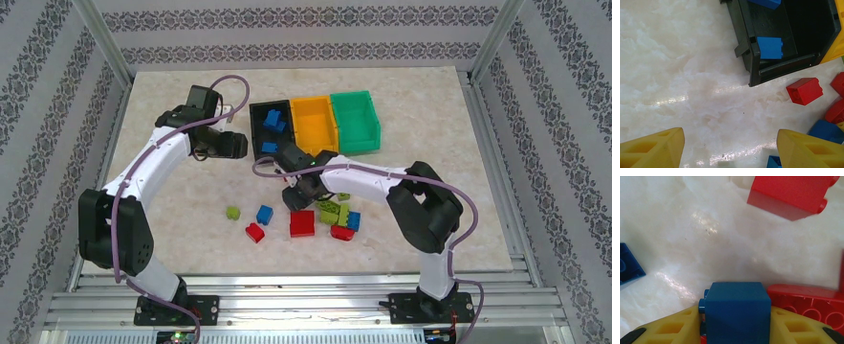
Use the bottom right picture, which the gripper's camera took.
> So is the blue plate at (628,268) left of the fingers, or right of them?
left
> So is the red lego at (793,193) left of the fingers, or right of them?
right
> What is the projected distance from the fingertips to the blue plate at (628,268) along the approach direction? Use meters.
0.026 m
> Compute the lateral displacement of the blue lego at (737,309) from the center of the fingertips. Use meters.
right by 0.002 m
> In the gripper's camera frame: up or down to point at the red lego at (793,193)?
up
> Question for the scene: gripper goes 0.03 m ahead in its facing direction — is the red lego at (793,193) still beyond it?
nope
